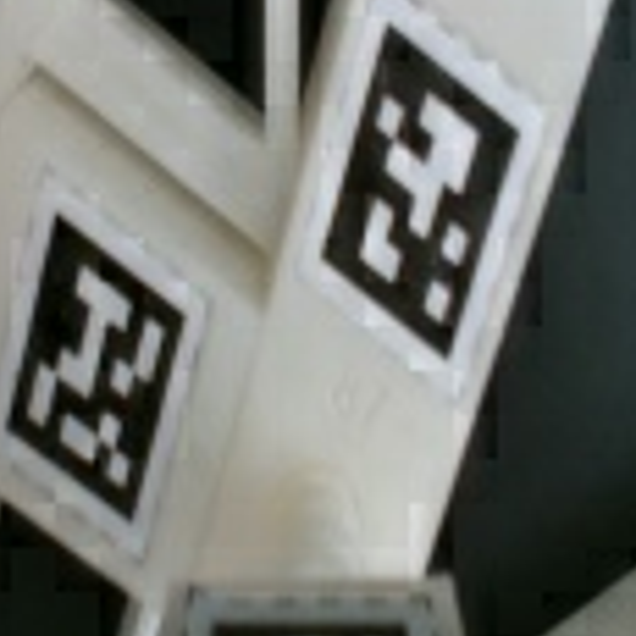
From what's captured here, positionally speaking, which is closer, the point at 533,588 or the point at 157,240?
the point at 157,240

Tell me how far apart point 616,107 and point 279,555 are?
128 millimetres

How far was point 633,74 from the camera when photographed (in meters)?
0.221

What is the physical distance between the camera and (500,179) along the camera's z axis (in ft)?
0.421

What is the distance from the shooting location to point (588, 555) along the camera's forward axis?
24.1 cm

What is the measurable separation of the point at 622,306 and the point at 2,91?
0.538 ft

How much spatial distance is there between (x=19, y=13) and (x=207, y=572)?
0.055 m

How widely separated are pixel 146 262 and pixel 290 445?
0.027 m

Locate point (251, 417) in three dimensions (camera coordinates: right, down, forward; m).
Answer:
(-0.010, 0.008, 0.131)

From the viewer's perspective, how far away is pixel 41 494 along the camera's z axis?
0.431ft

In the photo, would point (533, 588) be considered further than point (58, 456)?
Yes

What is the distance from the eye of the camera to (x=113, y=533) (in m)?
0.133

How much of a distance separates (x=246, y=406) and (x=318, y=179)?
0.022 m

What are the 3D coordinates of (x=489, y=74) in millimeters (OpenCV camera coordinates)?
(24, -19, 126)

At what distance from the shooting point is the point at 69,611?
23.7cm

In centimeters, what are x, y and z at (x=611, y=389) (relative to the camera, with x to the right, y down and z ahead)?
(7.6, 1.1, 23.5)

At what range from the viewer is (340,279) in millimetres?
129

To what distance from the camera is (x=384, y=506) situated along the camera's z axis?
0.440ft

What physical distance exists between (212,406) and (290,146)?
25mm

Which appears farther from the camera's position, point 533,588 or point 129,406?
point 533,588

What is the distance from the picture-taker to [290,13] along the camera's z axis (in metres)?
0.132
